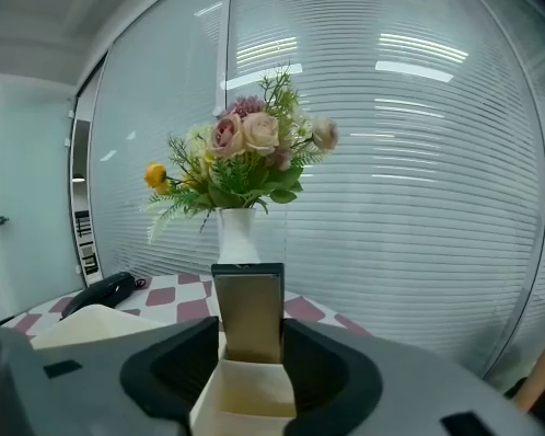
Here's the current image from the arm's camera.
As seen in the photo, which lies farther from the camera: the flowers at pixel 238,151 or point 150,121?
Point 150,121

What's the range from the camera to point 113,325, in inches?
4.4 in

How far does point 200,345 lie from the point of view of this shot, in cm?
6.9 cm

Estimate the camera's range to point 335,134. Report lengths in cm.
18.3 cm

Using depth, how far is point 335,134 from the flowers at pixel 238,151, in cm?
11.8 cm

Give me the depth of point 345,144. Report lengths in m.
0.352 m

